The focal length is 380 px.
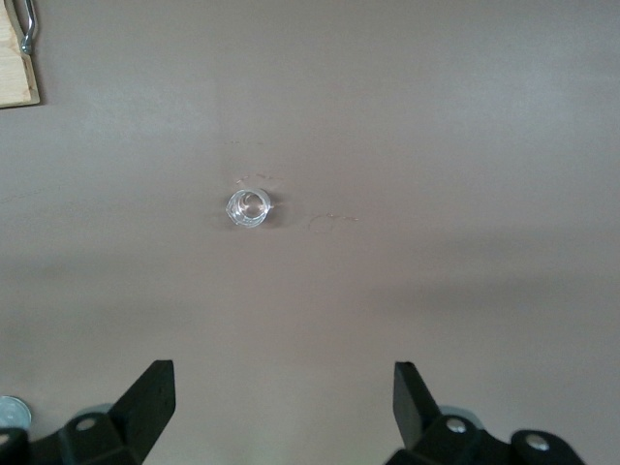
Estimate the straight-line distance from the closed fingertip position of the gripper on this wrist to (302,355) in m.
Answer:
0.437

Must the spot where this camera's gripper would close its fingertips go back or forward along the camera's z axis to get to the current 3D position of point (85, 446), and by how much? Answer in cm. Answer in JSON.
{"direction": "back", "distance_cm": 6.7}

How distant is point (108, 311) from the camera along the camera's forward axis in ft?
1.870

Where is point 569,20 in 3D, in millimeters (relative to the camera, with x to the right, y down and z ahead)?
(334, -277, 483)

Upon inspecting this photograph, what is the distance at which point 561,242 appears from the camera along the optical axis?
1.780ft

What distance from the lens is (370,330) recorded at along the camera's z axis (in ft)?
1.877

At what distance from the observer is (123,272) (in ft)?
1.827

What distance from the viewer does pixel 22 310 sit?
0.571 meters

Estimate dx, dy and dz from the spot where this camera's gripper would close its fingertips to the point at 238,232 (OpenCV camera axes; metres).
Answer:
(-0.096, -0.063, 0.379)

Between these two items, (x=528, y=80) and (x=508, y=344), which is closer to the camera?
(x=528, y=80)

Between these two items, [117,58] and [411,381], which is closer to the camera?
[411,381]

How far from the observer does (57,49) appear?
0.495 m

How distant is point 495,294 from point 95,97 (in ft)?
2.087

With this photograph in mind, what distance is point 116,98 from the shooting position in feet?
1.663

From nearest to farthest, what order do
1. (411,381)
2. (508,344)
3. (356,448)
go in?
(411,381) < (508,344) < (356,448)

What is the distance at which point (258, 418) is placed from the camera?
23.80 inches

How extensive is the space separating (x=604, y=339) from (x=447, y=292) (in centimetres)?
26.2

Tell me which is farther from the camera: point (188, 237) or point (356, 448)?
point (356, 448)

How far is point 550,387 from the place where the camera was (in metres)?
0.590

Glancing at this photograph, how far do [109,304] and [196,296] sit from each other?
0.441ft

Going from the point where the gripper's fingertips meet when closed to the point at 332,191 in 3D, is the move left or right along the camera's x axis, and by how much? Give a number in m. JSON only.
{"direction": "right", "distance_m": 0.040}

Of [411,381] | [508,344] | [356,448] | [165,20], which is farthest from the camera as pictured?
[356,448]

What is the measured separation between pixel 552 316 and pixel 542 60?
36.8 cm

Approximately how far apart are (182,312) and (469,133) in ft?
1.607

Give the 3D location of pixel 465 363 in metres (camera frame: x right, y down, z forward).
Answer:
(0.239, 0.203, 0.582)

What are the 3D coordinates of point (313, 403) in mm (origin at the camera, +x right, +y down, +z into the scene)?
(2, 271, 599)

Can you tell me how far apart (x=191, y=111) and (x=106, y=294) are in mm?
302
